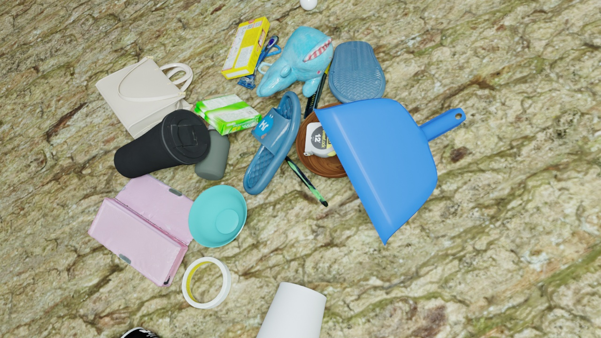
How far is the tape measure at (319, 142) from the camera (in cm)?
76.3
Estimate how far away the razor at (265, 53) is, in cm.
94.9
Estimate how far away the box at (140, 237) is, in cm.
87.9
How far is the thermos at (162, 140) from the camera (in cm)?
86.4
